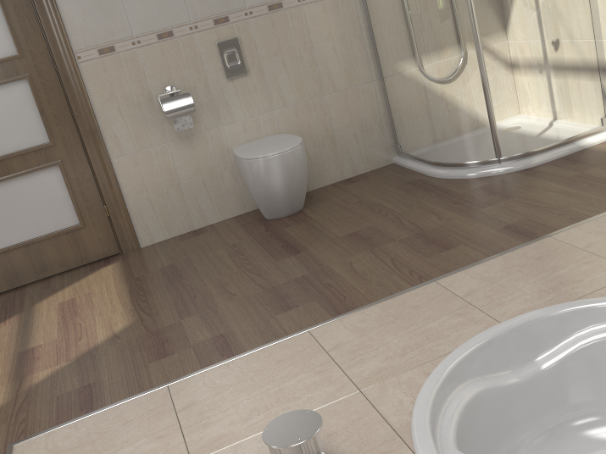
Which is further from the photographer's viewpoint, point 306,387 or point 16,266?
point 16,266

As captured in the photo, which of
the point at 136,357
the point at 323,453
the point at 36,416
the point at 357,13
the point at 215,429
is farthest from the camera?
the point at 357,13

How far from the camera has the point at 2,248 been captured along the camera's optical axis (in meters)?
3.92

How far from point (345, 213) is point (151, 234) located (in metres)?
1.09

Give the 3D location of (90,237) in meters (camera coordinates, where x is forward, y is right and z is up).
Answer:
(4.03, -1.12, -0.05)

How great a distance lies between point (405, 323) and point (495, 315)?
0.97 ft

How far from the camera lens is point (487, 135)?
369 cm

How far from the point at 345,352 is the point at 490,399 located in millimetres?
478

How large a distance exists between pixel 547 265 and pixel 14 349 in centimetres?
215

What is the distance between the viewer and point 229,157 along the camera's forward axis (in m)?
4.13

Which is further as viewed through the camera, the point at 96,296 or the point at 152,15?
the point at 152,15

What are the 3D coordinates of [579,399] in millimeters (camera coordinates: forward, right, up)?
(2270, 846, -528)

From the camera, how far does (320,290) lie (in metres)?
2.92

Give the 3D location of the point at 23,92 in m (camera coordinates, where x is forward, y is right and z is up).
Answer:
(3.79, -1.38, 0.67)

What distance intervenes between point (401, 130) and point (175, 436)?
8.29ft

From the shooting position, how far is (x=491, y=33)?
138 inches

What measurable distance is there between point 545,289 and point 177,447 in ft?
4.10

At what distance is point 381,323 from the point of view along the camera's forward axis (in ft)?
8.25

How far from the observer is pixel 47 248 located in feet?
13.0

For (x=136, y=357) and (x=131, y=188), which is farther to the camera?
(x=131, y=188)

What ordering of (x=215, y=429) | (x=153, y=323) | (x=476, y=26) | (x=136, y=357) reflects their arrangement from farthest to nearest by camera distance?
(x=476, y=26)
(x=153, y=323)
(x=136, y=357)
(x=215, y=429)

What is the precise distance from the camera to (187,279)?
3437 millimetres

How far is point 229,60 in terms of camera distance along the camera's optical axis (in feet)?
13.1
